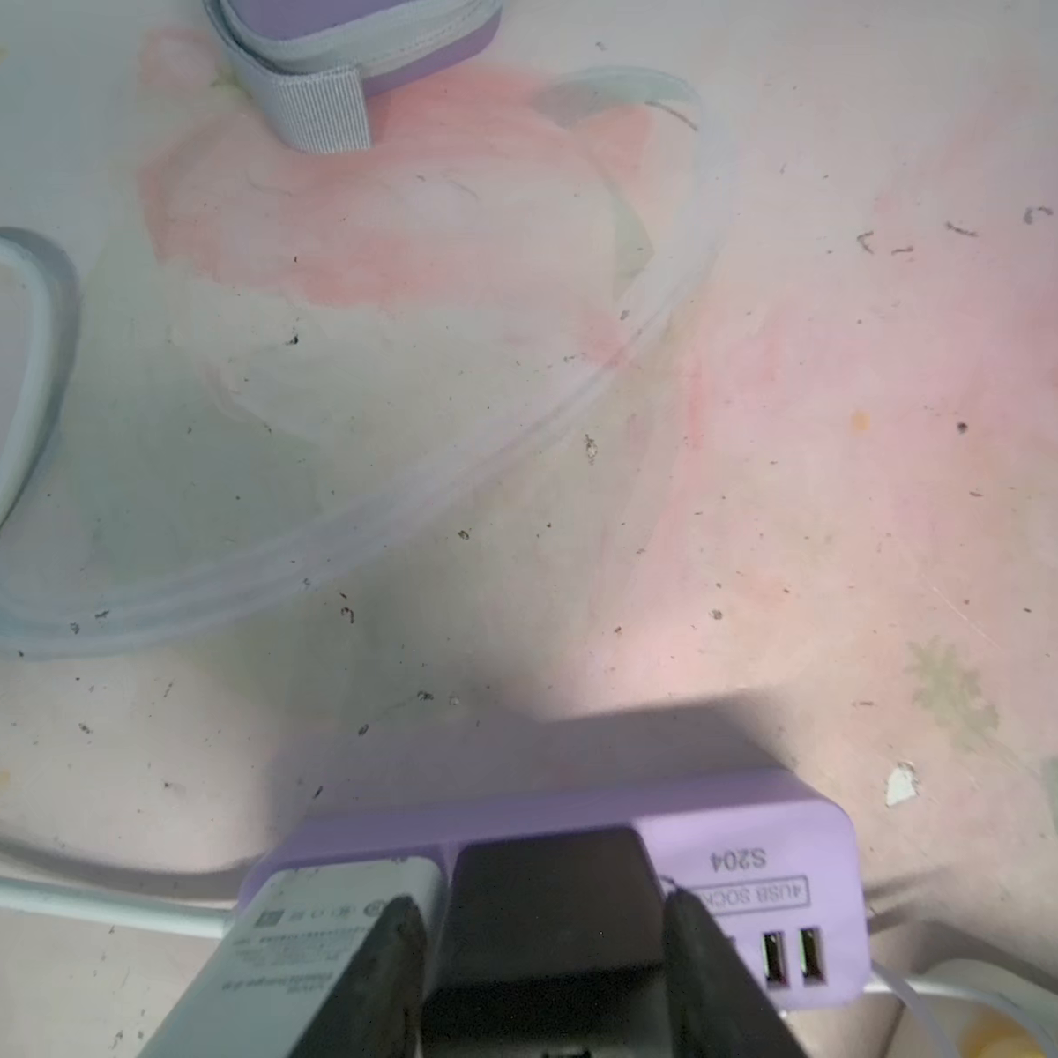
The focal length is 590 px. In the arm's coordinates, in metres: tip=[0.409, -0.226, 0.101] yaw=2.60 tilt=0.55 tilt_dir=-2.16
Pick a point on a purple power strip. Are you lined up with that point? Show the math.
Purple power strip: at (745, 839)
Going straight down, the gripper lands at: (533, 769)
Offset right in the image ≈ 0.052 m
Offset up in the image ≈ -0.009 m
Image right, in the arm's axes = (cos(yaw), sin(yaw)) = (cos(2.60), sin(2.60)) = (-0.857, 0.516)
Image up, in the arm's axes = (-sin(yaw), cos(yaw)) = (-0.516, -0.857)
Move = offset right × image right + offset up × image up = 0.052 × (-0.857, 0.516) + (-0.009) × (-0.516, -0.857) = (-0.040, 0.035) m
Goal = tip + move = (0.409, -0.226) + (-0.040, 0.035) = (0.369, -0.191) m
Distance to move = √((-0.040)² + 0.035²) = 0.053 m
Lined up (within 0.02 m)? 0.053 ≥ 0.02, so no
